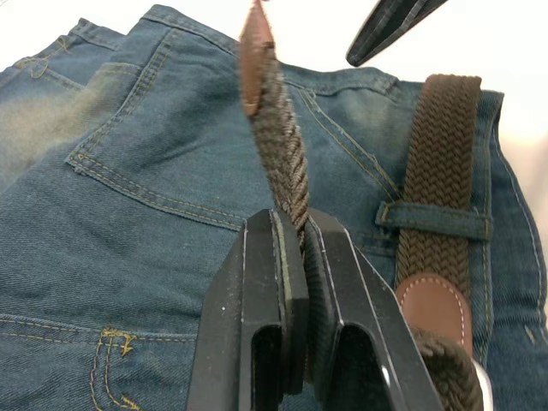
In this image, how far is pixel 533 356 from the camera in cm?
14.4

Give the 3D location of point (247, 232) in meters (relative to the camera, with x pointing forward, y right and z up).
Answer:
(0.075, -0.005, -0.007)

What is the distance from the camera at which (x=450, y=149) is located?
18.3 cm

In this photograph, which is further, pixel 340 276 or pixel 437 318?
pixel 437 318

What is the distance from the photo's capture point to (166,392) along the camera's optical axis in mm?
141

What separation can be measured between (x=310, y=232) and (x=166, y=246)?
0.449 ft

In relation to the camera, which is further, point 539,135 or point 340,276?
point 539,135

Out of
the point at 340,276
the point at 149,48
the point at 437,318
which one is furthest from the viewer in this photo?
the point at 149,48

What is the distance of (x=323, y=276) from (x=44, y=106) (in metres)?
0.33

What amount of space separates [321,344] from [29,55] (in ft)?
1.54

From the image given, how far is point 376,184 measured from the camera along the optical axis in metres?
0.20

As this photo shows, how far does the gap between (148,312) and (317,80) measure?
22.0 cm

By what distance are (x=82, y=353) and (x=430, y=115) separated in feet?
0.73

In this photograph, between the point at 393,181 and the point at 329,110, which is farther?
the point at 329,110

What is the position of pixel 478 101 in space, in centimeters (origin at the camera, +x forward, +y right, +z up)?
(20.3, 12.6, 6.2)

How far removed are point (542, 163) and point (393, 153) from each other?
4.21 inches

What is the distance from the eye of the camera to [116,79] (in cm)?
27.9

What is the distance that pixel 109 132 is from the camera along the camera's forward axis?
23.5 cm

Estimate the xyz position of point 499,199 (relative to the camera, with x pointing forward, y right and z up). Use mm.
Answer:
(188, 129, 2)

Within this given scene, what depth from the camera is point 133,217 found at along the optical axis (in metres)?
0.20

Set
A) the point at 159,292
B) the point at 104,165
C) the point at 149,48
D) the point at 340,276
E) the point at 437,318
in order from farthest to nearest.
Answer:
the point at 149,48, the point at 104,165, the point at 159,292, the point at 437,318, the point at 340,276

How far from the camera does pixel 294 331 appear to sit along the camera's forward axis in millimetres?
61

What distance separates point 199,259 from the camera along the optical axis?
185mm
